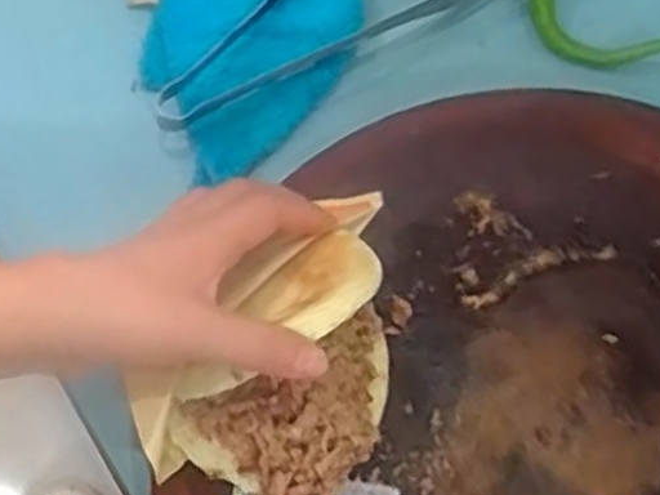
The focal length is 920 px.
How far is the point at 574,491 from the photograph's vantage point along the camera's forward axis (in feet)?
1.479

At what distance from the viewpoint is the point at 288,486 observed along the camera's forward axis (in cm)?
42.0

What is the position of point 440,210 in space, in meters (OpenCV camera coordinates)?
(0.055, -0.018, 0.478)

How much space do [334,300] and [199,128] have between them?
0.177m

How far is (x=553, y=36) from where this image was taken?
1.787 ft

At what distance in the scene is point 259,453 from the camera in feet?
1.367

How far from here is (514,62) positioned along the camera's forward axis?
0.547 metres

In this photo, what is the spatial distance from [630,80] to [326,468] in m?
0.292

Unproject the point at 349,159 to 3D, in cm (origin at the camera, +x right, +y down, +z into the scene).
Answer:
(1.0, -4.5, 47.8)

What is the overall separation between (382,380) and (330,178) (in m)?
0.106

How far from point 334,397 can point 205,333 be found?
102 mm

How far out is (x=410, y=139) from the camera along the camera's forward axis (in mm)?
482

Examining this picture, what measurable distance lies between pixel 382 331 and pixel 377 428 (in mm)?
46

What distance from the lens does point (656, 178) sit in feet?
1.629

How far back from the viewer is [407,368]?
0.455 metres

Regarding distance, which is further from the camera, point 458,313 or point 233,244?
point 458,313

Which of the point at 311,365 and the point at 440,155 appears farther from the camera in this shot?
the point at 440,155

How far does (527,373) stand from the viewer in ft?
1.518

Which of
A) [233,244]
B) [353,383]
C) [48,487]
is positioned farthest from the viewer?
[48,487]

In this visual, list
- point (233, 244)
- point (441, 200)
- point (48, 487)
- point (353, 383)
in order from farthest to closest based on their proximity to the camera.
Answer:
point (48, 487) > point (441, 200) > point (353, 383) > point (233, 244)

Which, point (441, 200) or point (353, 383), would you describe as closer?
point (353, 383)

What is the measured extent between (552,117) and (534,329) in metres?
0.111

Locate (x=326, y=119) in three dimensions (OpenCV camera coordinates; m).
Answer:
(-0.002, -0.073, 0.530)
